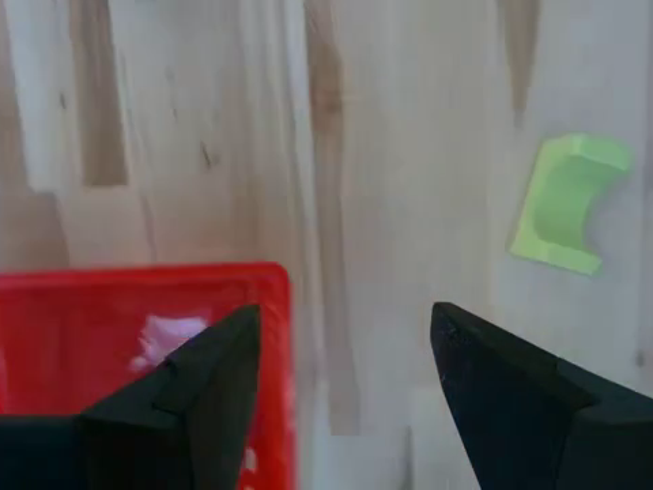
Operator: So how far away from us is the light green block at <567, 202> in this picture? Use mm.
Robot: ~232 mm
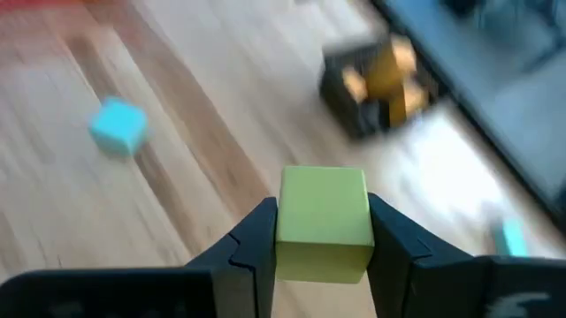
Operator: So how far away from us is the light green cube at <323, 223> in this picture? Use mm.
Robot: ~87 mm
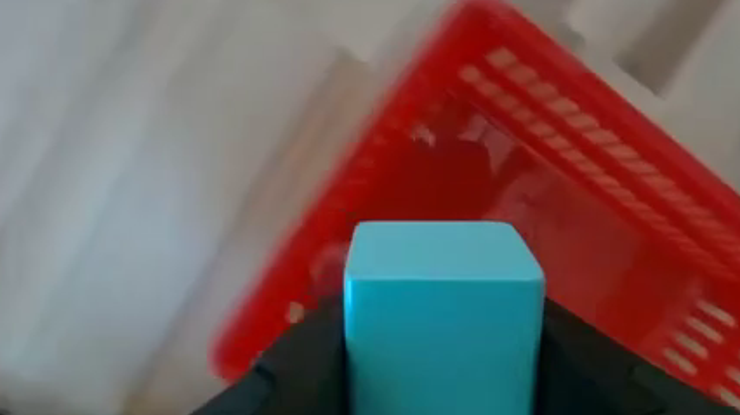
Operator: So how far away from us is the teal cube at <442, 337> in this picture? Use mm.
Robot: ~84 mm
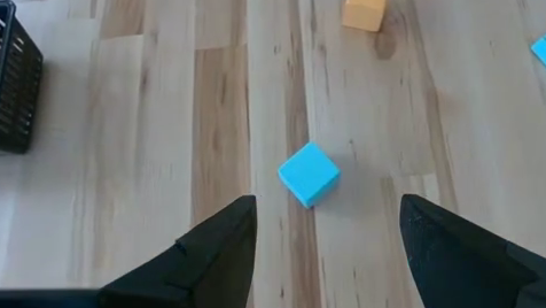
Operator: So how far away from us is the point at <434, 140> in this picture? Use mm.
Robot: ~262 mm
